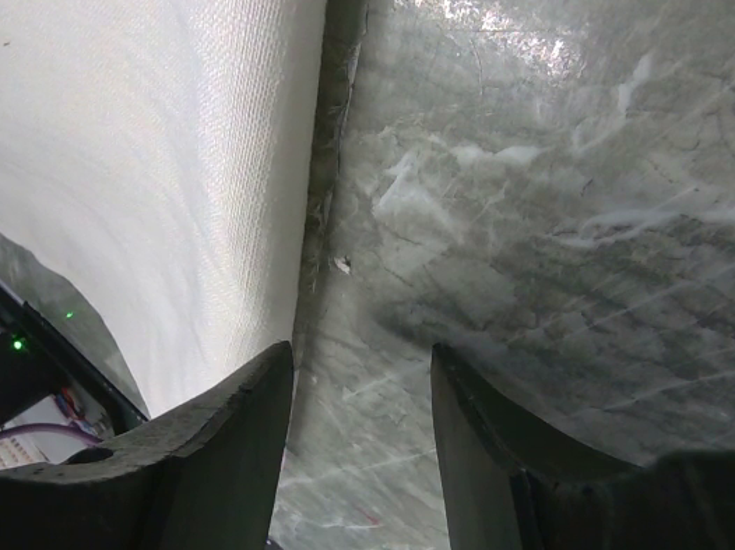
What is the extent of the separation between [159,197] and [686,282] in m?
0.154

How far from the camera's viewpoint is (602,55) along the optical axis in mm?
88

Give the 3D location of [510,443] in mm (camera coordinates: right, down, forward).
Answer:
(21, 25, 80)

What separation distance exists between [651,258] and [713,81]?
0.032 metres

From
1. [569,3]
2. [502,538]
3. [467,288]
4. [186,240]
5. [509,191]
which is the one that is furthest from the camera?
[186,240]

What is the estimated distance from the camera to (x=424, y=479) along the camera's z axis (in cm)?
18.9

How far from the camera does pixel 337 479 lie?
233mm

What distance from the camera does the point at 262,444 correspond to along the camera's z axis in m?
0.113

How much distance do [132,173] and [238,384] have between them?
10.8 centimetres

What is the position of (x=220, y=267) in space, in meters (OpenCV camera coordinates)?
(-0.043, -0.002, 0.163)

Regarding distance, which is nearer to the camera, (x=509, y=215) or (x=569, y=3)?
(x=569, y=3)

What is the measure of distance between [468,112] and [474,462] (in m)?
0.066

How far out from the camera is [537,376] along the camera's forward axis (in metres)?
0.131

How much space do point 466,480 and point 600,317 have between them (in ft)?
0.151

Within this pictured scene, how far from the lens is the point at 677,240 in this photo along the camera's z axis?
9.5 cm

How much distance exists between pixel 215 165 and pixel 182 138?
0.023m

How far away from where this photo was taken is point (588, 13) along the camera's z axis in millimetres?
86

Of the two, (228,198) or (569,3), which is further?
(228,198)

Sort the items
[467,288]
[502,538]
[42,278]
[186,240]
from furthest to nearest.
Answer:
[42,278], [186,240], [467,288], [502,538]

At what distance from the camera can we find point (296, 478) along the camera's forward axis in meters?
0.261

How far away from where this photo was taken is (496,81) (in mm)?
101

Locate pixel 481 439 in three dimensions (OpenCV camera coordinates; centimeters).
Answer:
(1.7, 2.5, 8.2)

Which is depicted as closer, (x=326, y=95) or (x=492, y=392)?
(x=492, y=392)
